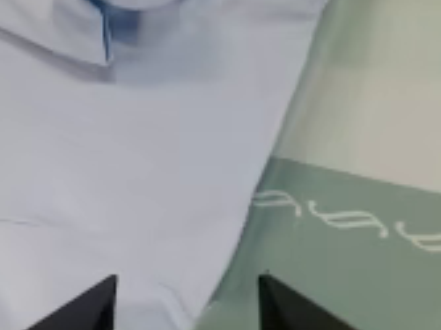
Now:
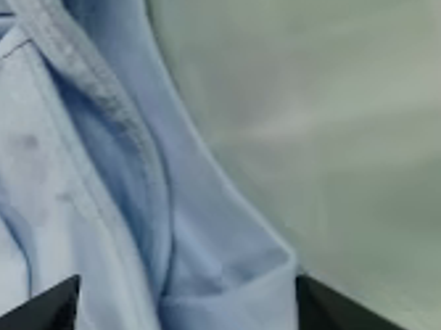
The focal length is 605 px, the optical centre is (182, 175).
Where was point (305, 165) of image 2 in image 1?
out of view
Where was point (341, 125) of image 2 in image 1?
out of view
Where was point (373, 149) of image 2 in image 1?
out of view
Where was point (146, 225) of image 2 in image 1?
out of view
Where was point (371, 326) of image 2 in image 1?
on the gripper
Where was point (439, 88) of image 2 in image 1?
out of view
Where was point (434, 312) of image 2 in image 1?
out of view
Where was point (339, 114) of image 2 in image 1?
out of view
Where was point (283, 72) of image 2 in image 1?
out of view
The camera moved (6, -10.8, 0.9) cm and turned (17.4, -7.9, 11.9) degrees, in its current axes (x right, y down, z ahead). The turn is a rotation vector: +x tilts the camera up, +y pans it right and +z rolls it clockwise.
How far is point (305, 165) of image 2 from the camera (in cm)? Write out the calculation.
In image 1: out of view, so can't triangulate
Depth ≈ 18.0 cm
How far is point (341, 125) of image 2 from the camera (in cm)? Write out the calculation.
In image 1: out of view, so can't triangulate
Depth ≈ 17.3 cm
